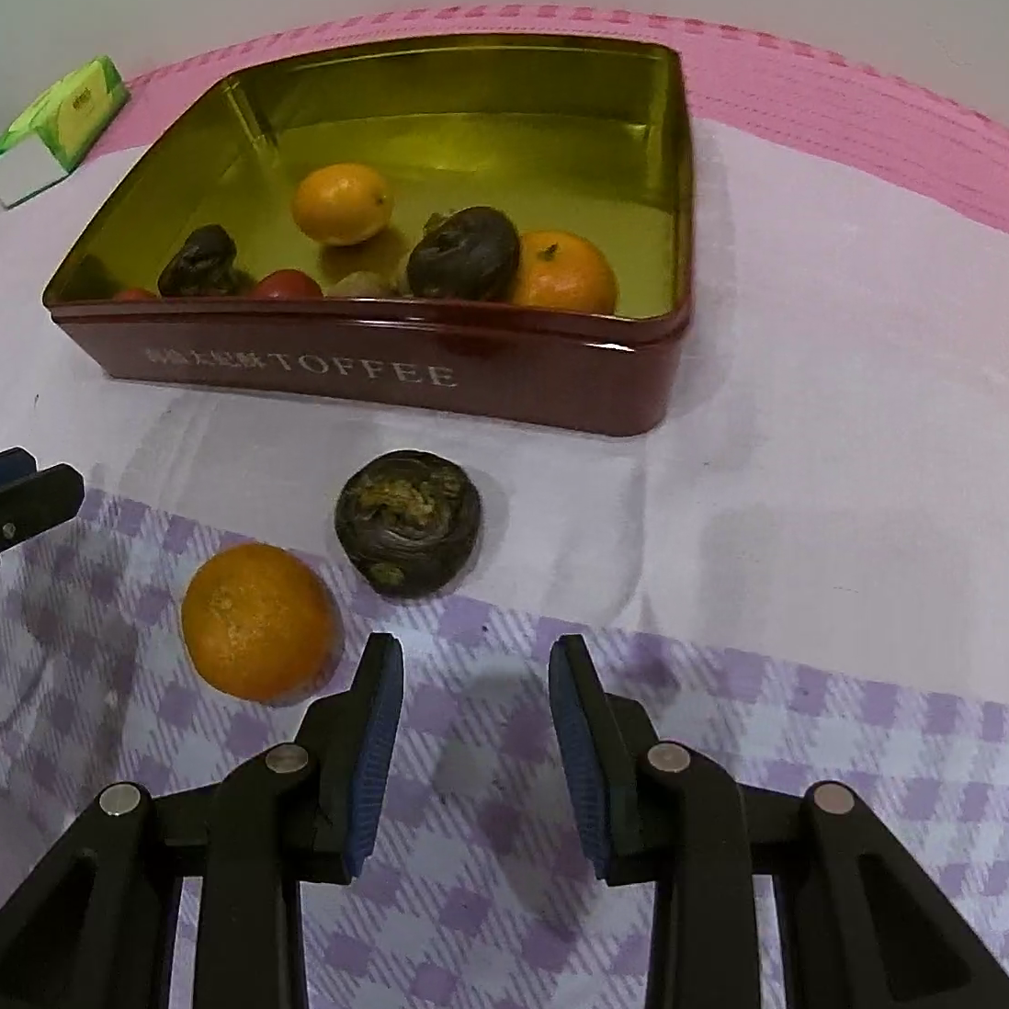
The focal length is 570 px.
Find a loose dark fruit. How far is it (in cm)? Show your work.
Pixel: (406, 533)
Endpoints: (355, 567), (467, 474)
Span in the image = √((467 − 355)² + (567 − 474)²) = 146 px
Actual span ≈ 3.8 cm
Depth = focal length × actual span / span in the image = 570 × 3.8 / 146 = 14.8 cm
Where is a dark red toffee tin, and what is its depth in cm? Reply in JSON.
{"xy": [383, 376], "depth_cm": 16.4}
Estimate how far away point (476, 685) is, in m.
0.144
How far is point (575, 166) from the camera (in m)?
0.213
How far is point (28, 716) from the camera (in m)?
0.157
